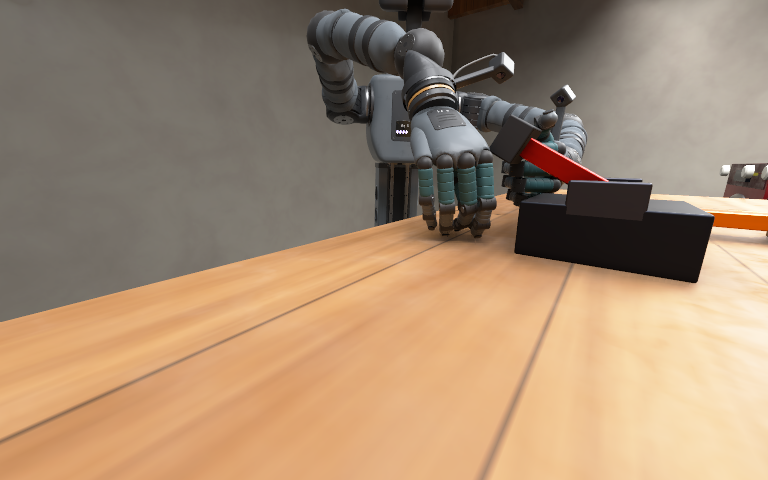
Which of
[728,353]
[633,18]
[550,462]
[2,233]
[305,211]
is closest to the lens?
[550,462]

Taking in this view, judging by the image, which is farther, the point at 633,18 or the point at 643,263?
the point at 633,18

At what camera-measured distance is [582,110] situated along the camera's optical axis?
3655 millimetres

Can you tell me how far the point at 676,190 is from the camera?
331.0 centimetres

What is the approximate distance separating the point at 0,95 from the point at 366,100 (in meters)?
1.63

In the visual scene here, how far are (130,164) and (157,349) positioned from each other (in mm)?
2030

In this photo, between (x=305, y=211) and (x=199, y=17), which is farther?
(x=305, y=211)

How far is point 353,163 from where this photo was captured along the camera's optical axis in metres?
3.08

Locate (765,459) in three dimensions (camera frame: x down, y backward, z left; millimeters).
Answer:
(63, -89, -110)

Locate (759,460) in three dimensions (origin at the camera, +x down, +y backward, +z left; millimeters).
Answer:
(63, -89, -108)

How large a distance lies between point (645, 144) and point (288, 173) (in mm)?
3779

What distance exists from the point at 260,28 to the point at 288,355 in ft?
8.59

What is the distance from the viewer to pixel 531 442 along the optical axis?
0.09m

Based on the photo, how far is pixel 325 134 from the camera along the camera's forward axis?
2.73 metres

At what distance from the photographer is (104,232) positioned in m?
1.62

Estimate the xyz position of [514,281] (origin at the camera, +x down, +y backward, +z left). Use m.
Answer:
(0.030, -0.223, -0.094)

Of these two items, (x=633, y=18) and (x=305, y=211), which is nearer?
(x=305, y=211)

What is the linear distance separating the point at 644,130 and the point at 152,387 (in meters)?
4.55

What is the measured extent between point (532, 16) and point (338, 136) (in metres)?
2.99

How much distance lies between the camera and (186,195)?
1905 mm

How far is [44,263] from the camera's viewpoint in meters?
1.46

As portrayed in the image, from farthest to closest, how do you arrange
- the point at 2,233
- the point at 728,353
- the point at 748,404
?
the point at 2,233
the point at 728,353
the point at 748,404

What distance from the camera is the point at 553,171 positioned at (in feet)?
0.99
